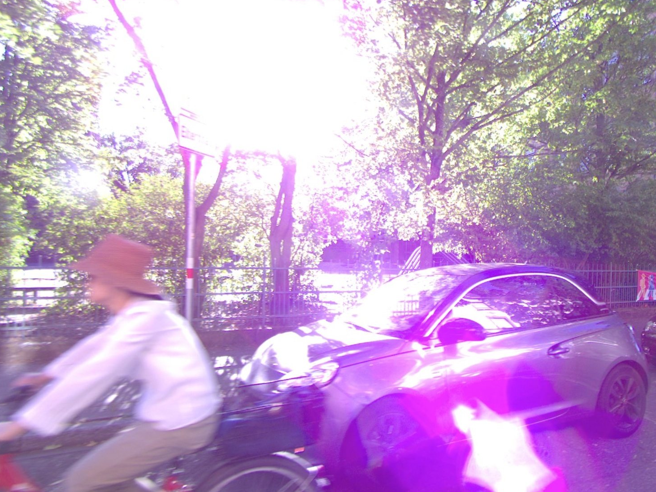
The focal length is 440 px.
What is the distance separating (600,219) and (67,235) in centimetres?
1177

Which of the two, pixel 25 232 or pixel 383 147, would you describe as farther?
pixel 25 232

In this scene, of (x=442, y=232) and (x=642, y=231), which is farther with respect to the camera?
(x=642, y=231)

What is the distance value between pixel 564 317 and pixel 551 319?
0.18m

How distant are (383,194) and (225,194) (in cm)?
312

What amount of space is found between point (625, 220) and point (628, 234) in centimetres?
126

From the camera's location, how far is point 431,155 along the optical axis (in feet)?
30.5

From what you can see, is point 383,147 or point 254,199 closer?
point 254,199

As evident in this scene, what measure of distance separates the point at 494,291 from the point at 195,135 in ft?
10.7

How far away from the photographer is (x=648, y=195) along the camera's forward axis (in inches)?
363

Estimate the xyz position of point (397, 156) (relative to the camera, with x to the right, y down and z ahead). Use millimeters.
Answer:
(1340, -1640, 8334)

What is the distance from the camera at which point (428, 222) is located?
9.30 metres

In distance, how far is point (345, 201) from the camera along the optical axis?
1029 centimetres

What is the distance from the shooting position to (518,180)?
31.6 feet

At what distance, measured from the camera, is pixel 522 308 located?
14.7 feet

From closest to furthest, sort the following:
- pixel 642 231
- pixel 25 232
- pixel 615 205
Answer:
pixel 615 205 → pixel 25 232 → pixel 642 231

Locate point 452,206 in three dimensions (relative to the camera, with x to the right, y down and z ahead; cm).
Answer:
(272, -81, 941)

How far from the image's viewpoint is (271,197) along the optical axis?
9753 millimetres

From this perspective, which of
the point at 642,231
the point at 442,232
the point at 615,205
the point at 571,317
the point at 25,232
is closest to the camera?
the point at 571,317

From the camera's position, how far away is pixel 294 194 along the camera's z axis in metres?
9.58

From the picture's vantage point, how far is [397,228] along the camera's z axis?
30.7ft

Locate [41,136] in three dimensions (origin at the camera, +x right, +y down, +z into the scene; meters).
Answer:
(-10.06, -3.72, 16.76)

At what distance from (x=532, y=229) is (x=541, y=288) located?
19.4 feet
